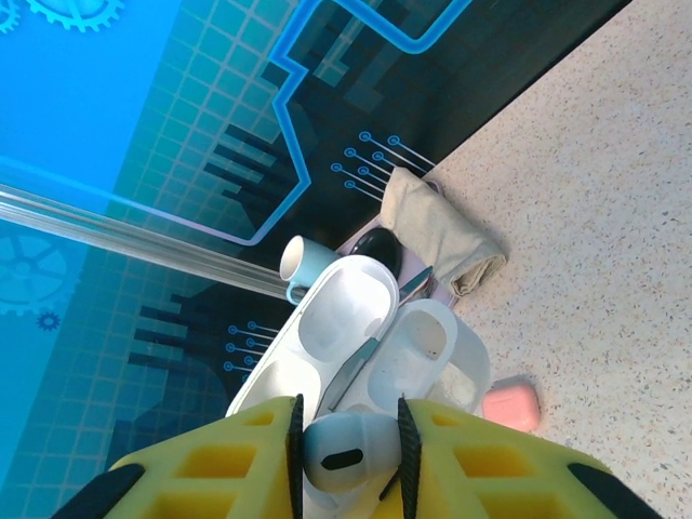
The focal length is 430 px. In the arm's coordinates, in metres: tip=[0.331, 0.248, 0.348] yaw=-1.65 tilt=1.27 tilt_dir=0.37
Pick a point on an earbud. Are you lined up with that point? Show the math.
Earbud: pixel (349, 448)
Going straight down, the gripper lands at: (353, 421)
Gap right in the image: about 0.005 m
Gap up in the image: about -0.007 m
Image right, in the arm's axes = (cos(yaw), sin(yaw)) = (cos(-1.65), sin(-1.65)) = (-0.079, -0.997)
Image up, in the arm's axes = (-sin(yaw), cos(yaw)) = (0.997, -0.079)
Move = gap right * image right + gap up * image up = 0.005 * (-0.079, -0.997) + (-0.007) * (0.997, -0.079) = (-0.007, -0.004) m
Goal = tip + move = (0.331, 0.248) + (-0.007, -0.004) = (0.324, 0.244) m
Length of the move = sqrt((-0.007)^2 + (-0.004)^2) = 0.008 m
Lined up (within 0.02 m)? 0.008 < 0.02, so yes
